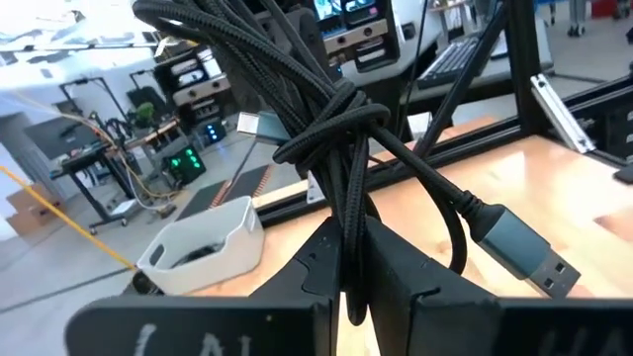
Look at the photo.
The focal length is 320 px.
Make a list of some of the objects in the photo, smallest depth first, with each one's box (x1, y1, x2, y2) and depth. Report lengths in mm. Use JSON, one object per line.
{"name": "white plastic bin", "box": [137, 197, 264, 295], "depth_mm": 624}
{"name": "black keyboard", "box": [417, 37, 480, 89], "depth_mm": 854}
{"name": "black desk", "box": [49, 144, 135, 234], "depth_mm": 3514}
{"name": "computer monitor", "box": [25, 117, 99, 159], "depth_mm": 3575}
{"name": "green potted plant", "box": [135, 102, 158, 130], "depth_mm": 4689}
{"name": "cardboard box", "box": [6, 202, 63, 235], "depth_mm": 4836}

